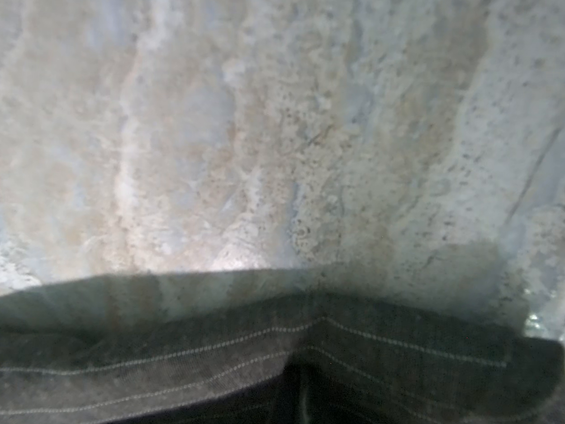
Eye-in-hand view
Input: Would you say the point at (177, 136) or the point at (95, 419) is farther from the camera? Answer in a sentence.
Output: Checking the point at (177, 136) against the point at (95, 419), the farther from the camera turns out to be the point at (95, 419).
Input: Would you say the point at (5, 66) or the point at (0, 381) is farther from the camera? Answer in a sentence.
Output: Checking the point at (5, 66) against the point at (0, 381), the farther from the camera turns out to be the point at (0, 381).
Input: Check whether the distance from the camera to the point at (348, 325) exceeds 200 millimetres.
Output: No
